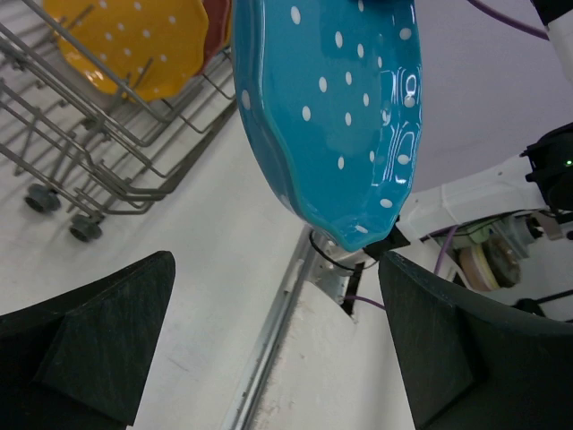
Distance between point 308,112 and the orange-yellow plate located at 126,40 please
356 millimeters.

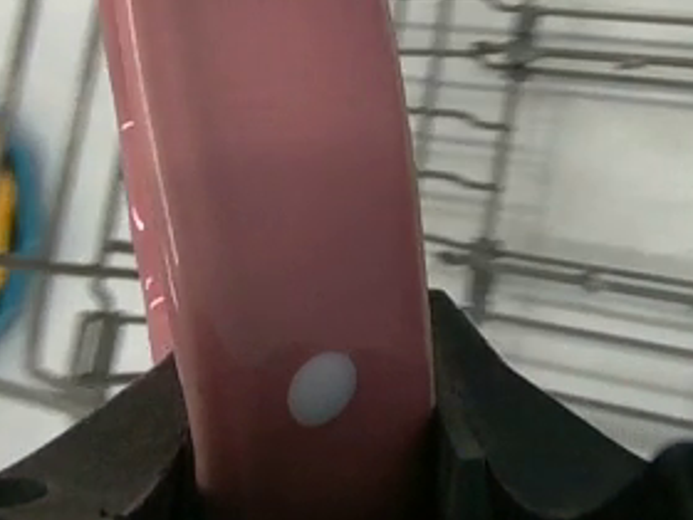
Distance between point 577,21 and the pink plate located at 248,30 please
412 millimeters.

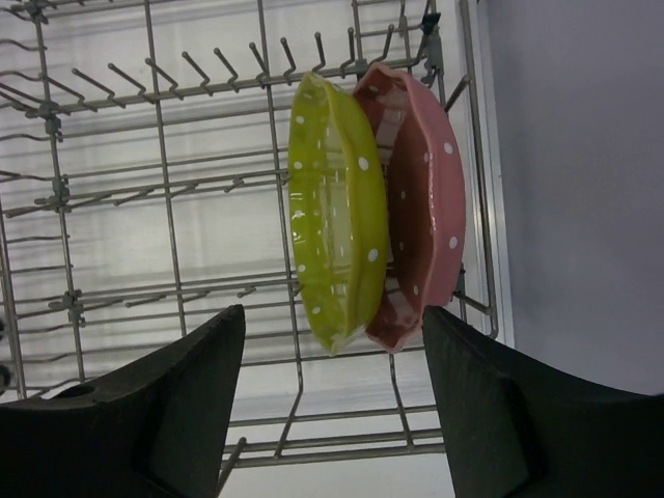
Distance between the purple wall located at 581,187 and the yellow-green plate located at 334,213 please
179 millimeters.

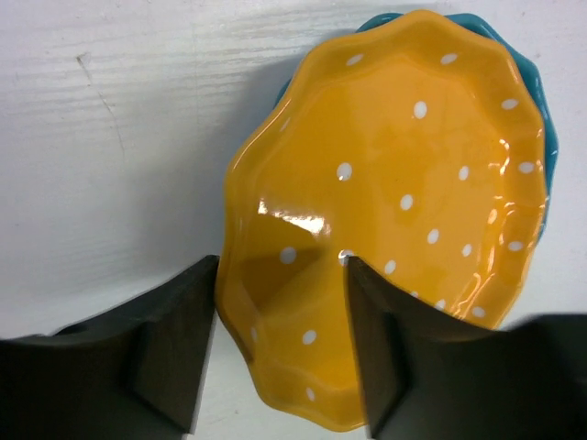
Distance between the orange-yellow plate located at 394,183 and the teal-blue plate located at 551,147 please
102 millimeters.

